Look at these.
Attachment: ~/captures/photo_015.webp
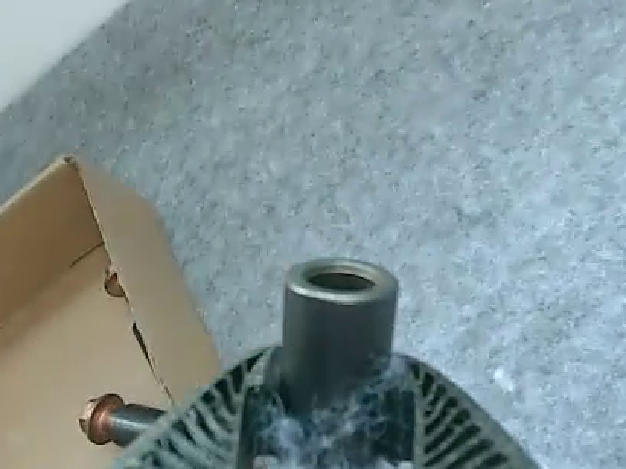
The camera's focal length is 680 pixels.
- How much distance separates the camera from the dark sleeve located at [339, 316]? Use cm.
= 10.7
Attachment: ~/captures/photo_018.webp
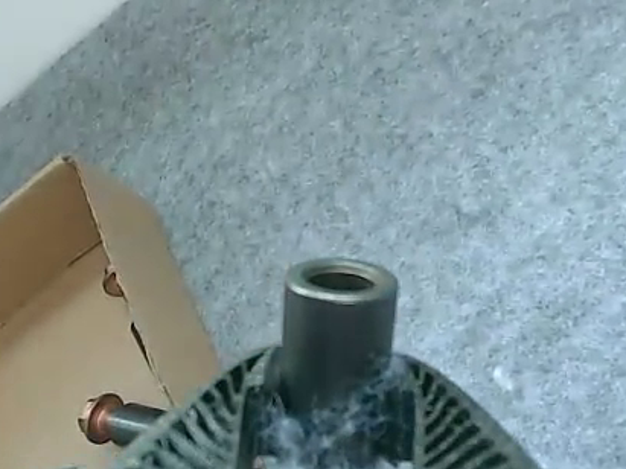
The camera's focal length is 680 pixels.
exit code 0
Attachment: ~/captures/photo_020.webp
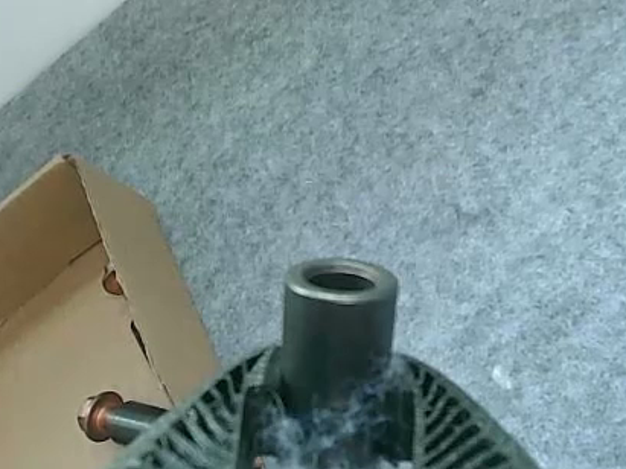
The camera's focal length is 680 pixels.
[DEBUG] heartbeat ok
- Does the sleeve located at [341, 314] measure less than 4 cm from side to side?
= yes
